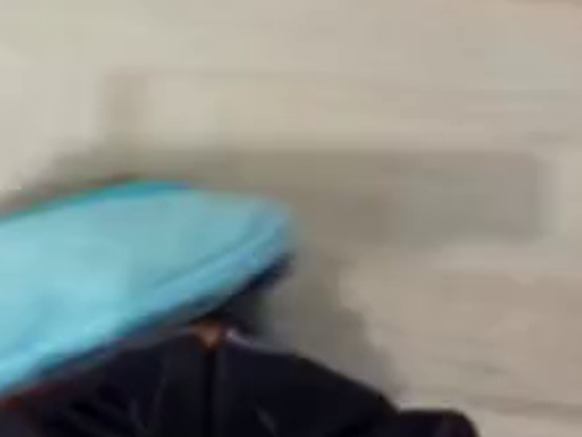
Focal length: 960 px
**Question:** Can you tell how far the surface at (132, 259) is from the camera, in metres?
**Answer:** 0.240 m

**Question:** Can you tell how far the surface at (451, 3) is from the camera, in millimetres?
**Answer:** 329 mm

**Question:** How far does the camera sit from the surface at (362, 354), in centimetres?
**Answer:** 32.1 cm

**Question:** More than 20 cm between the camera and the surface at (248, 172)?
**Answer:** yes

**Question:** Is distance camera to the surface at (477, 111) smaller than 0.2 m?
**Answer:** no

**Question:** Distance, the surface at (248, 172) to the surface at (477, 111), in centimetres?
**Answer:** 7.9 cm

